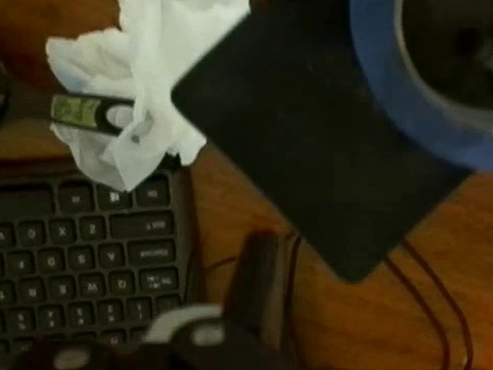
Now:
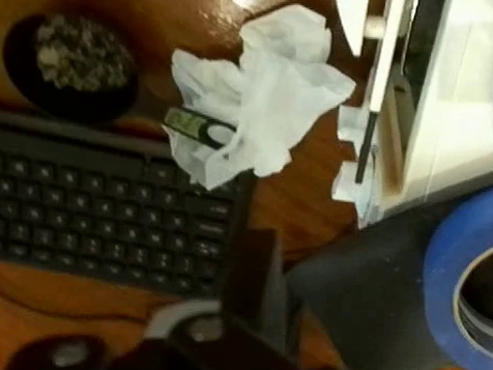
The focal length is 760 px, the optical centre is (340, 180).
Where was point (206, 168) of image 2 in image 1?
[118, 164]
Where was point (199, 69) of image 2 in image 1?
[78, 50]
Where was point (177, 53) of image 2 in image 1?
[50, 42]
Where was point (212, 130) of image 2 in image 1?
[111, 113]
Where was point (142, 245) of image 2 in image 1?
[79, 302]
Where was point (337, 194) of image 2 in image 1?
hidden
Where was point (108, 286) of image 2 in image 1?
out of view
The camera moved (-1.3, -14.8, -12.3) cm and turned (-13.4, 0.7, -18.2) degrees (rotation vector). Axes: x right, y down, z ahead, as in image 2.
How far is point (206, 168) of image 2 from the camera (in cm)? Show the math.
Match in image 1: (118, 164)
Lens distortion: small
With the camera's turn undone = (118, 164) rotated by (13.4, -0.7, 18.2) degrees = (144, -90)
Disparity in y = -90 - 168 = -258 px
Pixels from centre = -90 - 180 = -270 px
Depth = (focal length * move down - pixels from centre * move ahead) / disparity = (760 * (-14.8) - (-270) * (-12.3)) / (-258) = (-11248 - 3321) / (-258) = -14569 / (-258) = 56.5 cm
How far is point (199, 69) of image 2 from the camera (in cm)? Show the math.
Match in image 1: (78, 50)
Lens distortion: small
With the camera's turn undone = (78, 50) rotated by (13.4, -0.7, 18.2) degrees = (133, -229)
Disparity in y = -229 - 69 = -298 px
Pixels from centre = -229 - 180 = -409 px
Depth = (focal length * move down - pixels from centre * move ahead) / disparity = (760 * (-14.8) - (-409) * (-12.3)) / (-298) = (-11248 - 5030.7) / (-298) = -16278.7 / (-298) = 54.6 cm
